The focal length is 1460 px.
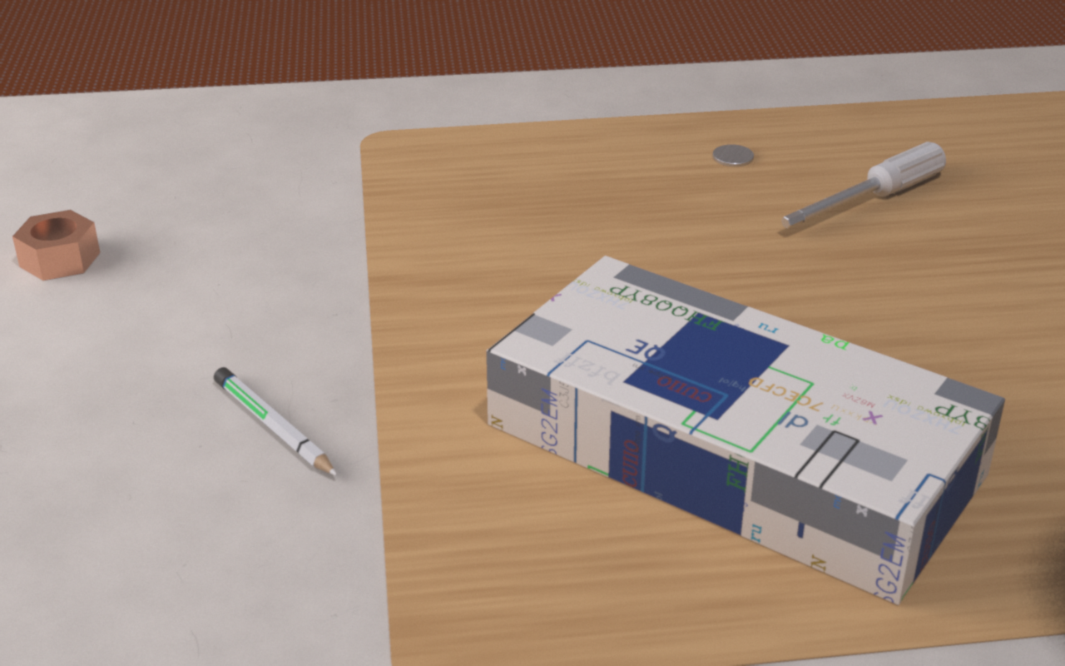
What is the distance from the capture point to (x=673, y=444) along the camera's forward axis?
527 millimetres

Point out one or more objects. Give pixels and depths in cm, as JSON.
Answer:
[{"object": "pencil", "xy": [273, 419], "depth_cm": 57.7}, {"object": "coin", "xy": [733, 155], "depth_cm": 76.8}]

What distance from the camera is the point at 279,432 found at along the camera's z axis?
0.574 metres

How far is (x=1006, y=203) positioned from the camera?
72.9cm

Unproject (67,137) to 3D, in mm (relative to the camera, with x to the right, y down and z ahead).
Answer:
(-252, -106, 793)

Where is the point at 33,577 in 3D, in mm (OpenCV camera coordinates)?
(-175, 86, 515)

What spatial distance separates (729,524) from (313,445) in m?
0.161

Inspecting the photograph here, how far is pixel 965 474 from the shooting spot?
52.2 centimetres

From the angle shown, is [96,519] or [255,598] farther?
[96,519]

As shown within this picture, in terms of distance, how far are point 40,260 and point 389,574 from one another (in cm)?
26.1

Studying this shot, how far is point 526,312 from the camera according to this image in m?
0.650

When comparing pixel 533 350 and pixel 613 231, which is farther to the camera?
pixel 613 231

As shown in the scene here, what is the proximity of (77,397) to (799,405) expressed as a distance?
0.292 m

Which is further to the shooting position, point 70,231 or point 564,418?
point 70,231

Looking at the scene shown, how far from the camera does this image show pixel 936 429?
1.708 ft

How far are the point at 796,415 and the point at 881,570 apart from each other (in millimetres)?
63

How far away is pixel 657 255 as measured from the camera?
0.690m

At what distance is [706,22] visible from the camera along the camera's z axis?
2.617 m
